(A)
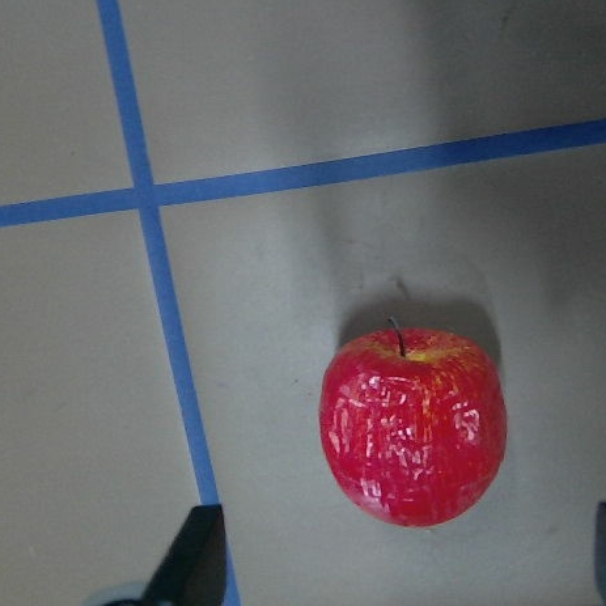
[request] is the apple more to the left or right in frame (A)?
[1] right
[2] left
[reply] 1
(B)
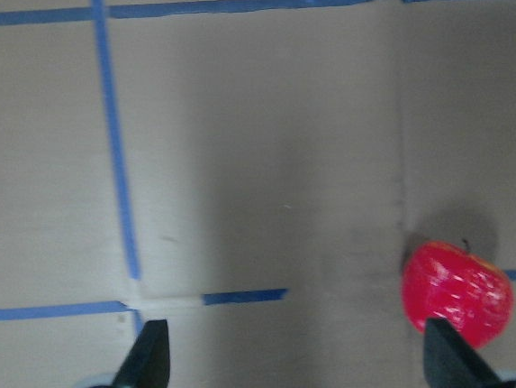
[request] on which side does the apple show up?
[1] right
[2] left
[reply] 1
